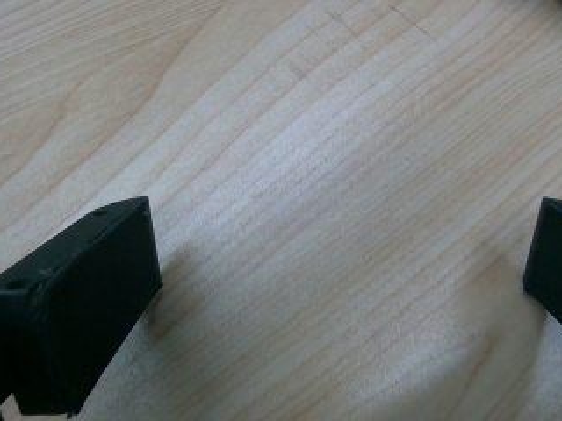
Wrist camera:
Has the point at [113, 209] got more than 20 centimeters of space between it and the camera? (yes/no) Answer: no
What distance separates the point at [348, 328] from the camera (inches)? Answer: 3.6 inches.
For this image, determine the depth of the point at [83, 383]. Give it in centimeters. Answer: That's 6.6 centimeters.
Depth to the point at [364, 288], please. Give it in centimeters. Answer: Close to 9.4 centimeters.
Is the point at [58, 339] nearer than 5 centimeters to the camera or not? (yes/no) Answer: no
